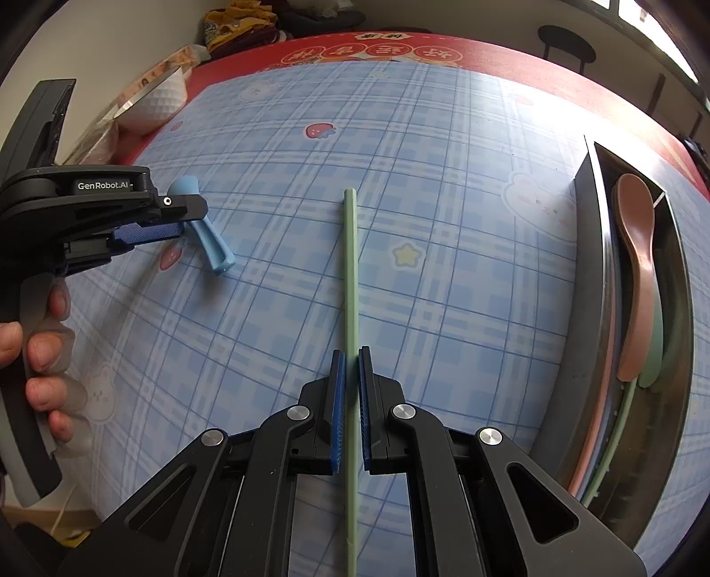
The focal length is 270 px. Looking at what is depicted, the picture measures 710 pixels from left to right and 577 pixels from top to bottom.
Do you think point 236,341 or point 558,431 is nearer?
point 558,431

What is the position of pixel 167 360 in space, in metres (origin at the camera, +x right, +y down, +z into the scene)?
(-0.118, 0.042, 0.145)

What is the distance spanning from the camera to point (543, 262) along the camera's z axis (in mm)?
130

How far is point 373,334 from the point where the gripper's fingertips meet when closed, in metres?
0.02

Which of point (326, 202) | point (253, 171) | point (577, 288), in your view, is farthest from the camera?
point (253, 171)

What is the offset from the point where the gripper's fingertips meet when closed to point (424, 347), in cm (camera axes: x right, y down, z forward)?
(3.4, -1.1, -0.3)

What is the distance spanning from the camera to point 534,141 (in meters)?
0.17

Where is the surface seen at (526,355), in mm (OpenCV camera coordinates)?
(88, 30, 114)

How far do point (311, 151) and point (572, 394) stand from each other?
22.9 centimetres

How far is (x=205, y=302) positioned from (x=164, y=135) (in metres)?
0.33

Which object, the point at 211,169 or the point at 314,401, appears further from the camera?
the point at 211,169

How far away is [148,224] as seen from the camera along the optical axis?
139mm

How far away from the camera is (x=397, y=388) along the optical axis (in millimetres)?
92

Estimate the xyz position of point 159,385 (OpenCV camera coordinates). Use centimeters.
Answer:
(-12.4, 5.9, 14.0)

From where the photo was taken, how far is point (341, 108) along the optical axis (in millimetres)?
216

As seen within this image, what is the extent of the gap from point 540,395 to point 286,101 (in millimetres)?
340

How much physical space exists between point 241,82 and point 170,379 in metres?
0.42

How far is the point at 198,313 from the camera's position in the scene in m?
0.15

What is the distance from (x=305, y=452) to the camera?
0.07 metres

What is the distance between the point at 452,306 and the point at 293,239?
0.325 feet

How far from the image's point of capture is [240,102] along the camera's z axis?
26.8 cm

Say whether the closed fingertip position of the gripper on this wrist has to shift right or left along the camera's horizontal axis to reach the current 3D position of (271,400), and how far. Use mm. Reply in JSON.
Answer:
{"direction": "left", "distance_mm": 41}

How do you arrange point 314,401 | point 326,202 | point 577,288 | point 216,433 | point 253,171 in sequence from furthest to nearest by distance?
point 253,171 > point 326,202 > point 577,288 > point 314,401 > point 216,433

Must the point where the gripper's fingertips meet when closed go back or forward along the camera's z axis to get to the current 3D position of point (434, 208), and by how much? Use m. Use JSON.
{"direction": "forward", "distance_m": 0.026}

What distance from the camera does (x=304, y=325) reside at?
14.0 centimetres

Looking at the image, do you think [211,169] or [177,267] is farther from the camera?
[211,169]

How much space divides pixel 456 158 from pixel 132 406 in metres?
0.29
